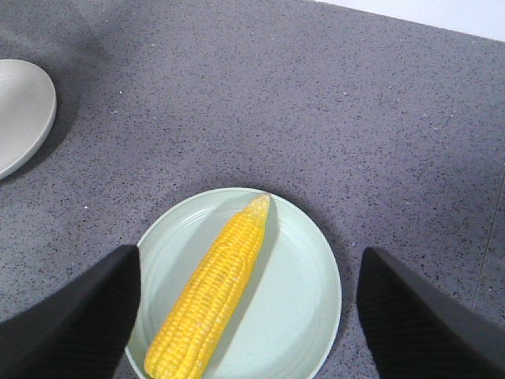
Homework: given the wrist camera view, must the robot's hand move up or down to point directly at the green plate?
down
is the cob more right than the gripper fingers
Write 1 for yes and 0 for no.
0
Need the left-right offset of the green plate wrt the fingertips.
2.6cm right
